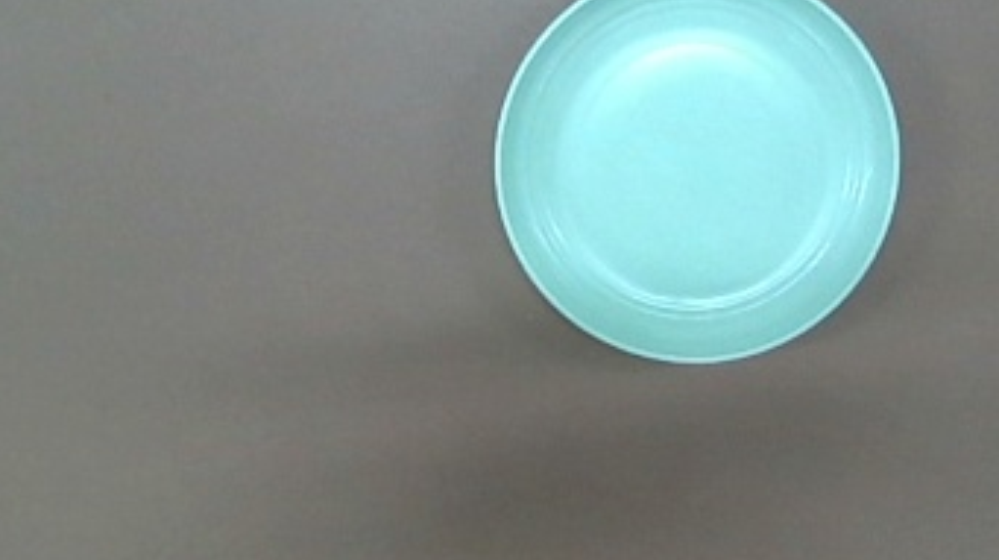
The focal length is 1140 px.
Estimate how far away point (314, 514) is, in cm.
60.8
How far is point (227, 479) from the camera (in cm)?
60.5
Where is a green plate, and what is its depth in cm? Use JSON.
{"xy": [695, 127], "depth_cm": 57.3}
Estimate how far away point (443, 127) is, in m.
0.58
